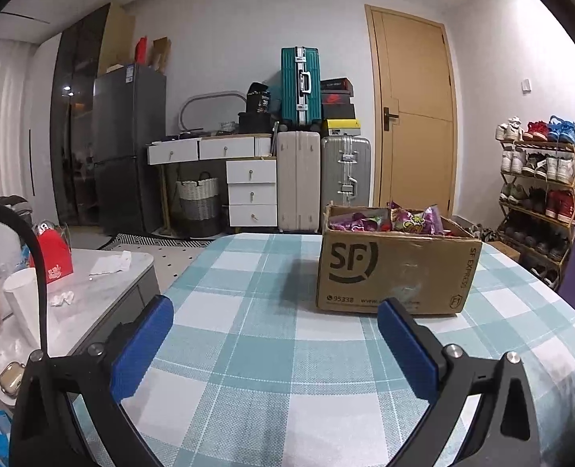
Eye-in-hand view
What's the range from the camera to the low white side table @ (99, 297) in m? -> 0.401m
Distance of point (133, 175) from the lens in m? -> 1.577m
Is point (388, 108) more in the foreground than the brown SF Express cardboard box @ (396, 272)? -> no
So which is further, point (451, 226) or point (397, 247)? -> point (451, 226)
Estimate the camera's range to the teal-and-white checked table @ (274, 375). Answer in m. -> 0.192m
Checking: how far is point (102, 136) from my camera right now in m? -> 1.485m
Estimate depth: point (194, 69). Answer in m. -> 1.797m
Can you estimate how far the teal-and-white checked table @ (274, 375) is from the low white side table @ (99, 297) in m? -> 0.445m
